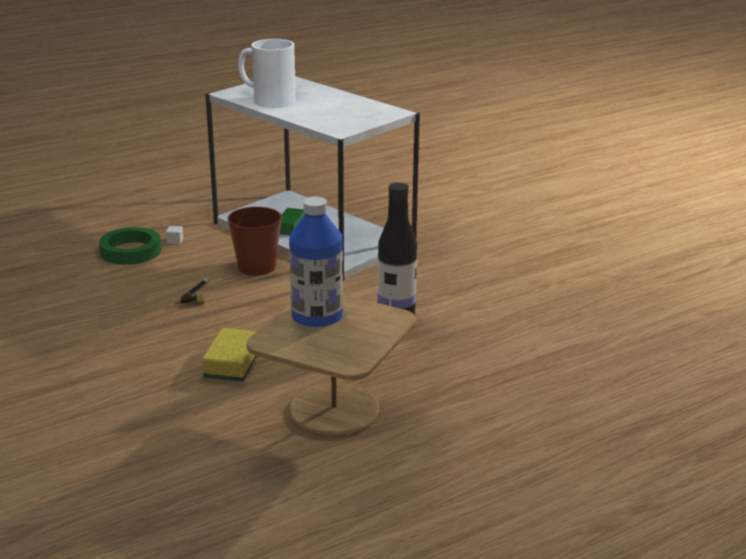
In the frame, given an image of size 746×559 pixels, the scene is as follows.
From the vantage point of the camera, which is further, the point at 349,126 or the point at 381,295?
the point at 349,126

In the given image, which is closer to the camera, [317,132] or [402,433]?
[402,433]

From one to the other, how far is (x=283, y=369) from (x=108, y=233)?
544 millimetres

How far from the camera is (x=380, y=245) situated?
1.641 metres

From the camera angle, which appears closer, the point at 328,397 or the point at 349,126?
the point at 328,397

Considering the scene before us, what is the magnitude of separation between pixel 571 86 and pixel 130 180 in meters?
1.221

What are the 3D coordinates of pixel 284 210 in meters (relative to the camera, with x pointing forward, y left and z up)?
(2.073, 0.168, 0.133)

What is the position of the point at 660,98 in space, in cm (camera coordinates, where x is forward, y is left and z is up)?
(275.0, -72.9, 45.7)

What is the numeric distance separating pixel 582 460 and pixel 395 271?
418mm

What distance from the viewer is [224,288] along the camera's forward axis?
5.954 feet

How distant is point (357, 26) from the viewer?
3.395m

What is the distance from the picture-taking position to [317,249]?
4.554 ft

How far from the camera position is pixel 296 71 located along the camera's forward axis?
2945mm

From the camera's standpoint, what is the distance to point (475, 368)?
5.231 feet

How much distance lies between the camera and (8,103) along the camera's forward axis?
2.684 m

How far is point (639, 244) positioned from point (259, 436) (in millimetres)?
877

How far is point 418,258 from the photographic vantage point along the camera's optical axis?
6.297 ft
